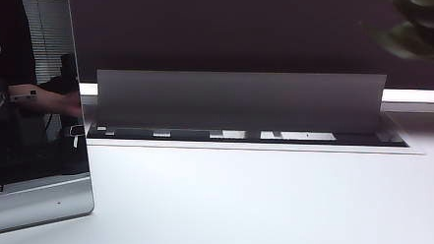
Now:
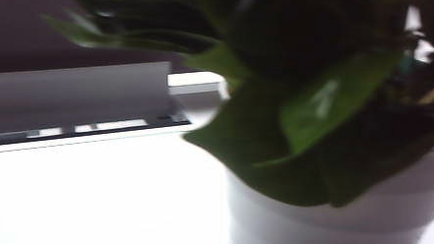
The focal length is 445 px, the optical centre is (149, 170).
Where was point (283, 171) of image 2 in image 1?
out of view
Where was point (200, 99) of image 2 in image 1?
[416, 121]
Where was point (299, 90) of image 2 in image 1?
out of view
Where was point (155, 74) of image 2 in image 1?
[369, 87]
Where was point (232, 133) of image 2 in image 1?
out of view
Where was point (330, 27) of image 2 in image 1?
out of view
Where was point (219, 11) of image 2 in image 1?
out of view
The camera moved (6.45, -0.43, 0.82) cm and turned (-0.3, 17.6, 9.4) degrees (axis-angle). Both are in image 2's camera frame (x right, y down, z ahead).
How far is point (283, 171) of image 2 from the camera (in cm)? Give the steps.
Same point in image 1: out of view, so can't triangulate
Depth by eye ~ 17.8 cm
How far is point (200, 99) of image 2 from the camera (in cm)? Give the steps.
Same point in image 1: (416, 121)
Lens distortion: small
Corrected for the turn = (416, 121) rotated by (0.3, -17.6, -9.4) degrees = (245, 97)
Disparity in x = 245 - 200 = 45 px
Pixels from centre = 245 - 149 = 96 px
Depth = (focal length * move right - pixels from centre * move ahead) / disparity = (445 * 6.45 - 96 * 0.82) / 45 = (2870.25 - 78.72) / 45 = 2791.53 / 45 = 62.0 cm
